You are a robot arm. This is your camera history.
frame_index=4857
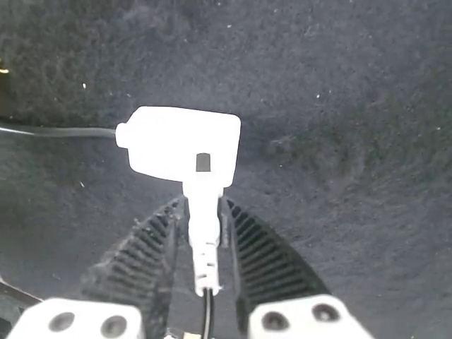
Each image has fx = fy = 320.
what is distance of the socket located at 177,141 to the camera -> The depth is 12.9 cm.
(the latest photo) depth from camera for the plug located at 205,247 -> It's roughly 12.1 cm from the lens.
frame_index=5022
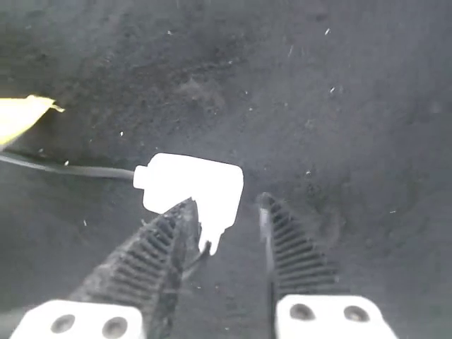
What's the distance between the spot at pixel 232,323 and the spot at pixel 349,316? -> ~15.5 cm
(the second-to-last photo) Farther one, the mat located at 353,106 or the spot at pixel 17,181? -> the spot at pixel 17,181
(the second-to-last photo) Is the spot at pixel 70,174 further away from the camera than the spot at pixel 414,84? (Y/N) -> Y
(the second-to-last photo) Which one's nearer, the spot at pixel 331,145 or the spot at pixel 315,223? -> The nearer one is the spot at pixel 331,145.
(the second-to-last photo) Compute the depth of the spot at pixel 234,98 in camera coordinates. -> The depth is 14.2 cm.
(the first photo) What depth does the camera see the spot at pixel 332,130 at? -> Somewhere near 14.9 cm.
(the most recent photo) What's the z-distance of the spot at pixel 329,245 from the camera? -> The camera is 19.8 cm from the spot at pixel 329,245.
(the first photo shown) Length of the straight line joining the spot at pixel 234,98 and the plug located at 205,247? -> They're about 6.6 cm apart.
